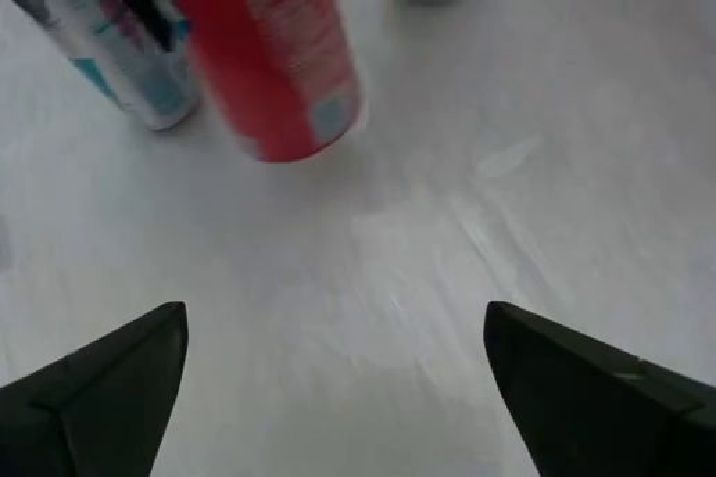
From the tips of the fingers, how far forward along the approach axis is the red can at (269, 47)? 0.096 m
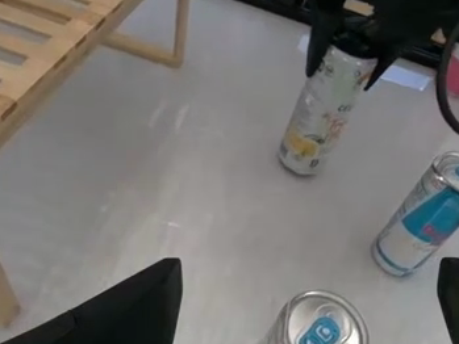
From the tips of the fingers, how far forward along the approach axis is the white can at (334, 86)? 0.307 m
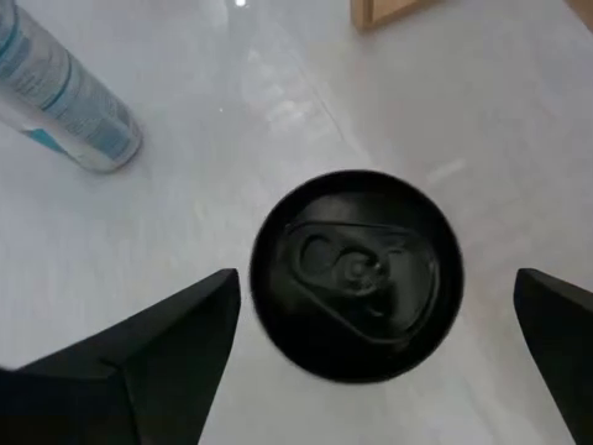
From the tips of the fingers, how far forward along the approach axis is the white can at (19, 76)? 0.101 m
